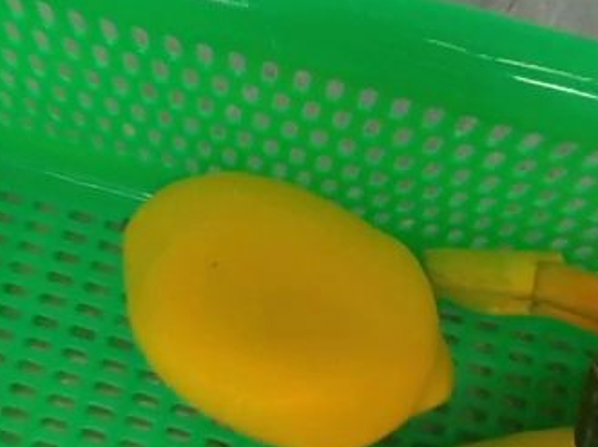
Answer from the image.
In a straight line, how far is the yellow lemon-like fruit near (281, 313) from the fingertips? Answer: The gap is 6.4 centimetres.
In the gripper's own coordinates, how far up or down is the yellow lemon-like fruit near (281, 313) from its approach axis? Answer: It's 3.1 centimetres down.
